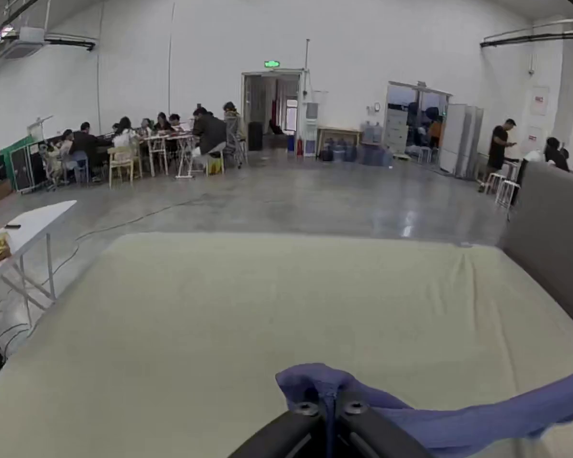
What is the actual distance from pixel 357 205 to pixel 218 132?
258.2 cm

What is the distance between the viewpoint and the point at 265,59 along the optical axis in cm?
583.3

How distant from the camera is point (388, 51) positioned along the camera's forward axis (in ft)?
17.93

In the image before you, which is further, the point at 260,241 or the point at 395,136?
the point at 395,136

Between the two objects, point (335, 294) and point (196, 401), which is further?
point (335, 294)

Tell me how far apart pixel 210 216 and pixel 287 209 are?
0.83m

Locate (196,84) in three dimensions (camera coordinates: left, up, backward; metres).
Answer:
(2.307, 3.644, -6.123)

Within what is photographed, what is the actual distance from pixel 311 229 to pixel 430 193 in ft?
8.78

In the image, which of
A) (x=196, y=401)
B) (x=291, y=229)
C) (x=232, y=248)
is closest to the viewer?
(x=196, y=401)

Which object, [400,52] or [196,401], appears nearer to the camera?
[196,401]

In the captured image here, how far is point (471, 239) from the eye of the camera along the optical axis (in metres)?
2.44

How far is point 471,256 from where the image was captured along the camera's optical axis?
1.05m

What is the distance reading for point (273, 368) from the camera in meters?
0.57

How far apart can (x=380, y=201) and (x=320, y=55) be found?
14.465 ft

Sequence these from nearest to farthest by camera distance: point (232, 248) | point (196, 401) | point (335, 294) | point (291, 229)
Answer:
point (196, 401) < point (335, 294) < point (232, 248) < point (291, 229)

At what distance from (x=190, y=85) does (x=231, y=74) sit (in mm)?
1061

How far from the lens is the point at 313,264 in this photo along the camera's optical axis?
0.99 metres

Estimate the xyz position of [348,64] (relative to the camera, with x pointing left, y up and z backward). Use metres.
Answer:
(-1.307, 3.975, -5.723)

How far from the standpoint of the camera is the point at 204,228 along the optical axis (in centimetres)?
253.8

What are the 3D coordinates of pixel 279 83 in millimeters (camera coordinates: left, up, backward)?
(286, 3737, -6476)

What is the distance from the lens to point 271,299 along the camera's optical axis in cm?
80.8

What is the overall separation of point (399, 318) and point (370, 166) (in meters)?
5.59

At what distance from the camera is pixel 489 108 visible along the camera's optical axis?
555.5cm
